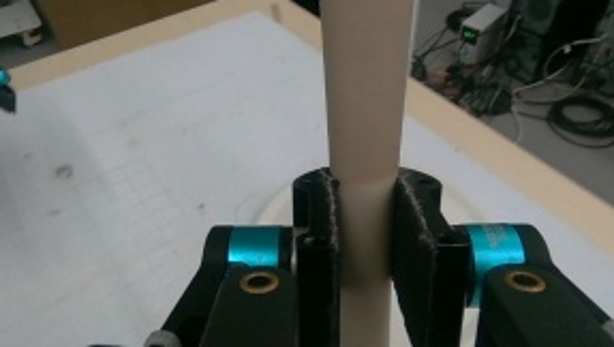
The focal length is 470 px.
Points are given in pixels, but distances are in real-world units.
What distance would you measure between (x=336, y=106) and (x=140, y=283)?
1.106 ft

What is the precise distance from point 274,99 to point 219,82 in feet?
0.266

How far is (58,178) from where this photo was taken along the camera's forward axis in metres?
0.469

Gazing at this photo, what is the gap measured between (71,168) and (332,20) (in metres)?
0.467

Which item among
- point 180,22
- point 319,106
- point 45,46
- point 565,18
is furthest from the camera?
point 45,46

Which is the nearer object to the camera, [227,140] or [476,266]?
[476,266]

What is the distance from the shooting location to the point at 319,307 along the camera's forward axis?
0.076 m

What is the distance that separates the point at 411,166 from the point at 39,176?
374 millimetres

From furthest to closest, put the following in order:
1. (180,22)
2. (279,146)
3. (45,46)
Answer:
(45,46) → (180,22) → (279,146)

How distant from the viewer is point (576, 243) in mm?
386

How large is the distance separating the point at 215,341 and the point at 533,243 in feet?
0.184

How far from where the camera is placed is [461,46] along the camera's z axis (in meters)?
1.727

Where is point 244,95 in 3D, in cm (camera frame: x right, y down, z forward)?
(-7.3, -9.2, 55.9)

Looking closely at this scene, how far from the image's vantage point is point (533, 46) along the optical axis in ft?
5.155

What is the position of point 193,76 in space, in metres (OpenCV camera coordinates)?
(-0.142, -0.122, 0.592)

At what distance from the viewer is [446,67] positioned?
1.791 m

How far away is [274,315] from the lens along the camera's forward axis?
2.35 inches

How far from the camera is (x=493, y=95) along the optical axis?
1.616 meters

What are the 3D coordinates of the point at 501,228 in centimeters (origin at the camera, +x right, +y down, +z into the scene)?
(3.5, 1.0, 8.2)

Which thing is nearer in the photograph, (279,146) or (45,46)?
(279,146)

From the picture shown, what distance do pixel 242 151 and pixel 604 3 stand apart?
162.0 centimetres

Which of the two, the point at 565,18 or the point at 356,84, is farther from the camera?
the point at 565,18

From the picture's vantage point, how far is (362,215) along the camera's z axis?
3.75 inches
